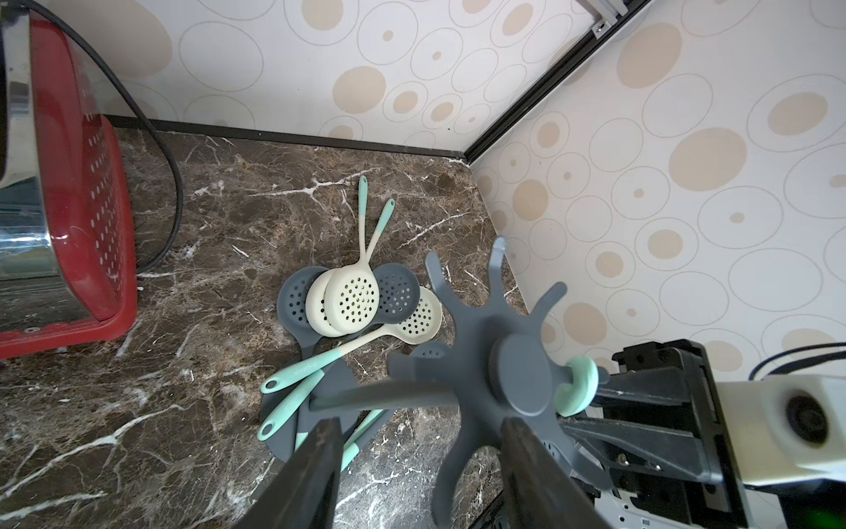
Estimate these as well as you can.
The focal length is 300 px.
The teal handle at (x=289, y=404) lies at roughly 38.6 centimeters from the camera.
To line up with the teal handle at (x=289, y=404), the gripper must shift left.
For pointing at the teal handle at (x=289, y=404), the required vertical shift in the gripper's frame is down.
